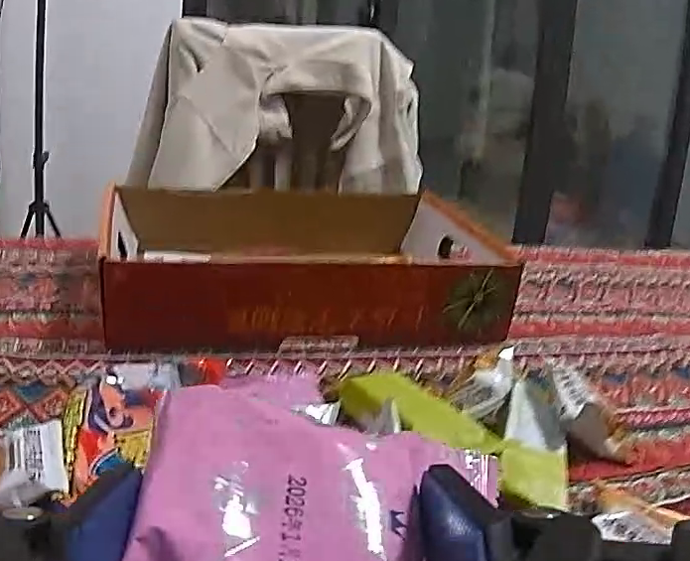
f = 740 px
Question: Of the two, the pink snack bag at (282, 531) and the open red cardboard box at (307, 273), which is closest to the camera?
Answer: pink snack bag

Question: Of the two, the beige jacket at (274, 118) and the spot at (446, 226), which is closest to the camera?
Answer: spot at (446, 226)

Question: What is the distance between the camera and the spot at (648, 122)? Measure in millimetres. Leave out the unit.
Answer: 2471

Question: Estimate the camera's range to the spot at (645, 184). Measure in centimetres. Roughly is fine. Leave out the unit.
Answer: 255

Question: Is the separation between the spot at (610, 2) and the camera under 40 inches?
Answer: No

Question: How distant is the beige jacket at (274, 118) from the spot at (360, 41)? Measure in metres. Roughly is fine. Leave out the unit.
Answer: 0.23

